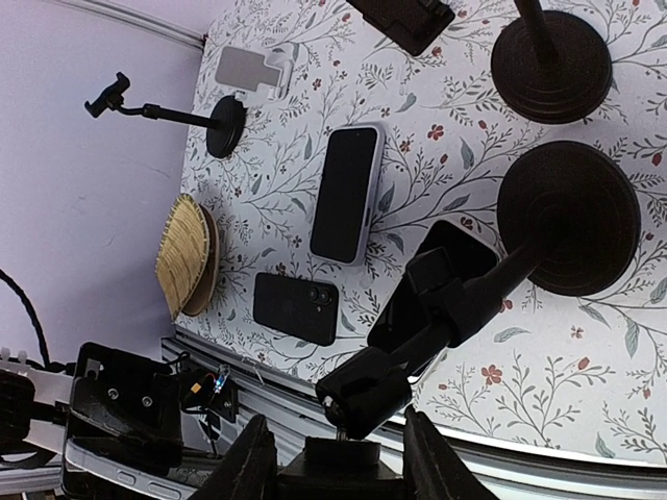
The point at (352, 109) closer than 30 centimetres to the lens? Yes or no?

no

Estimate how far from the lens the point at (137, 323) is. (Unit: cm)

68.4 centimetres

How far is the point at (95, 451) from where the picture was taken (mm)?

88 millimetres

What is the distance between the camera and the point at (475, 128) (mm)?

293 millimetres

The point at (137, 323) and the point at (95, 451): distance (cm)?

69.9 centimetres

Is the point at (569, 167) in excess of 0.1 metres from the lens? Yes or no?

yes

